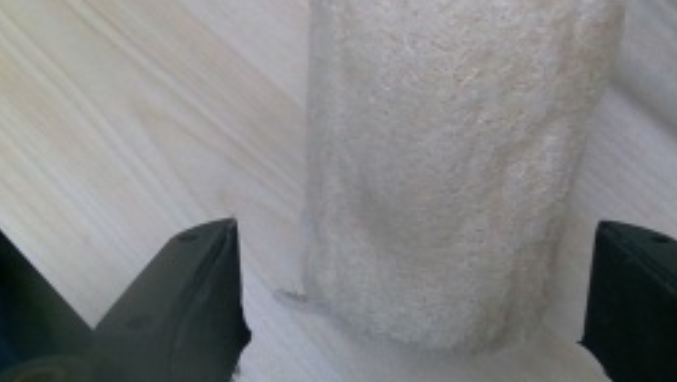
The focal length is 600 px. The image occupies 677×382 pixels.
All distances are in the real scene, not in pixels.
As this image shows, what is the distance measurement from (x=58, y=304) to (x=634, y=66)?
262 millimetres

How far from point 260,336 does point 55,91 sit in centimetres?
11.3

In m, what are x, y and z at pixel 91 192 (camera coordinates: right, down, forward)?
(-0.086, 0.001, 0.210)

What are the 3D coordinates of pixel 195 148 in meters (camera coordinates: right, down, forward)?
(-0.046, -0.014, 0.197)

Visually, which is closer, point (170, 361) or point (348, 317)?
point (170, 361)

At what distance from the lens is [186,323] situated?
7.5 centimetres

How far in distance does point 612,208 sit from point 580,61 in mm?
63

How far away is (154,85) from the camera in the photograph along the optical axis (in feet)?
0.659

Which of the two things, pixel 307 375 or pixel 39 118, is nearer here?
pixel 307 375

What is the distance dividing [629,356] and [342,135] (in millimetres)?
64

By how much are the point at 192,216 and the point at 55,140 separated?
2.36 inches

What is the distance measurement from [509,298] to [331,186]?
4.2 cm

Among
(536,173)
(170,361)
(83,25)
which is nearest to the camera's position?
(170,361)

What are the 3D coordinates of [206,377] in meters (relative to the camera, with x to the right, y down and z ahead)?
(-0.018, 0.026, 0.081)

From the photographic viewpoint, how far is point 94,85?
20.8 cm

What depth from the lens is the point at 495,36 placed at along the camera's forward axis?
10.6 cm

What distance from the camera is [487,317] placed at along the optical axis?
0.115 m

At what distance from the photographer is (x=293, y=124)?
0.186 m

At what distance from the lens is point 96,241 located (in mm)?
210

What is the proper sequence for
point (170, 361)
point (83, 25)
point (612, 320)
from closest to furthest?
point (170, 361) → point (612, 320) → point (83, 25)

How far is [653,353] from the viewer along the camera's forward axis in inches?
3.16

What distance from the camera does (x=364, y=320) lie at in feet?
0.391

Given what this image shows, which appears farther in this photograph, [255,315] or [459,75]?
[255,315]
